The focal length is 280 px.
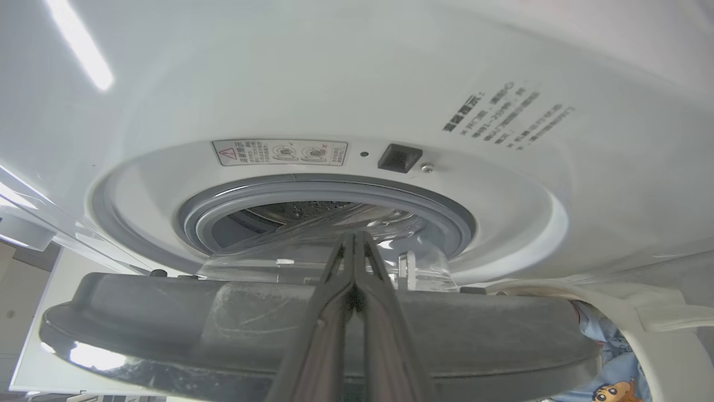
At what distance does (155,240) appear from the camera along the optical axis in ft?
1.06

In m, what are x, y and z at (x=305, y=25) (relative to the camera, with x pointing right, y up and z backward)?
(-0.015, 0.054, -0.085)

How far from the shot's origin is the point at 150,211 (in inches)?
10.24

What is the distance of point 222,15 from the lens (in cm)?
8.5

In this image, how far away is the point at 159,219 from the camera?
27.6 centimetres

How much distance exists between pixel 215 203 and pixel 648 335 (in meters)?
0.46

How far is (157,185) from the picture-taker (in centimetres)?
21.9

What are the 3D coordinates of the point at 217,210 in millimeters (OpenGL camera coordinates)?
(-122, -11, -245)

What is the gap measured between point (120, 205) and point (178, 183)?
0.08 meters

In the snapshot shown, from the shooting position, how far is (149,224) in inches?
11.22

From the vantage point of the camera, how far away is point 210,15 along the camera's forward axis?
0.277ft

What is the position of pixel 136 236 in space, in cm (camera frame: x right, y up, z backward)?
(-24.2, -4.2, -30.2)

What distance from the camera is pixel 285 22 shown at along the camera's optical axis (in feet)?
0.28

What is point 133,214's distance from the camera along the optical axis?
10.33 inches
